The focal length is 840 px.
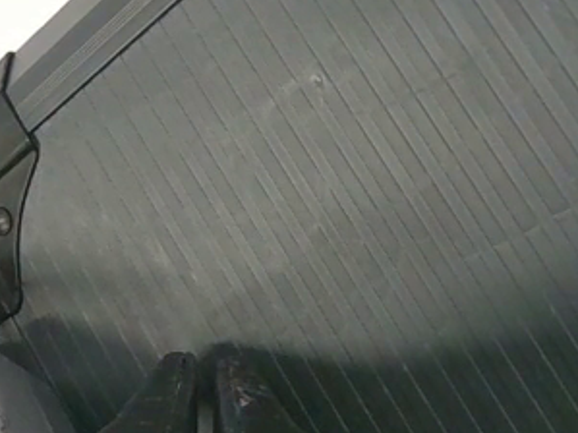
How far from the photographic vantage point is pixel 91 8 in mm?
148

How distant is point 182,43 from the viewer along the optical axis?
0.469ft

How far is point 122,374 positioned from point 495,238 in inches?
2.78

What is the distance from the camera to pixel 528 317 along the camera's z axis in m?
0.13

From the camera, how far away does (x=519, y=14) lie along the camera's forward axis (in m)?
0.12

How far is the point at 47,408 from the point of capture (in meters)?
0.15

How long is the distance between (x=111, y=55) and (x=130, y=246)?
0.111ft

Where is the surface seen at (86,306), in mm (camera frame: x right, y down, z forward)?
(-38, 17, 154)

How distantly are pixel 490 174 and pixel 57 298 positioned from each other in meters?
0.08

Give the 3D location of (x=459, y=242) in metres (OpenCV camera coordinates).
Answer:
(0.025, 0.004, 0.129)

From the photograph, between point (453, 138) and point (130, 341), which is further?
point (130, 341)

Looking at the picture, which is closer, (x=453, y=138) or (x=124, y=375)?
(x=453, y=138)

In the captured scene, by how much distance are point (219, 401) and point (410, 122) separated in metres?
0.05

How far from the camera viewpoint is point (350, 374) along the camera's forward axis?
13.6 centimetres

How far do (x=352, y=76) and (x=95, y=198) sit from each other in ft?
0.17

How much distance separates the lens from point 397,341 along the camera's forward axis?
0.436ft

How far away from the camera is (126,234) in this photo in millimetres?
149

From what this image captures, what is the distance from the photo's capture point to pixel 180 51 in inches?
5.63

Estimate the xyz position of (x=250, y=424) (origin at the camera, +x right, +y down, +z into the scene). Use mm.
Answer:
(-5, 27, 109)

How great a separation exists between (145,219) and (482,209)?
0.189 ft
